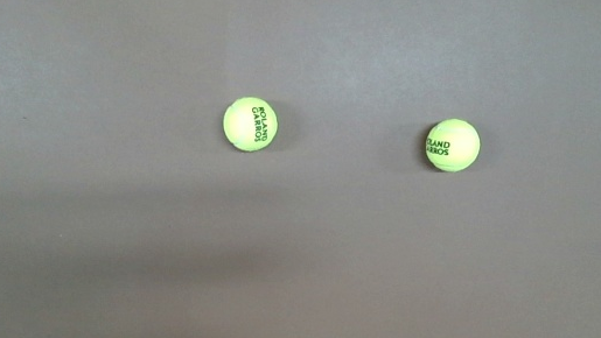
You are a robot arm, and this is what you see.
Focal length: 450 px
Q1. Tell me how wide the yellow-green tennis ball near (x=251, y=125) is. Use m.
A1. 0.068

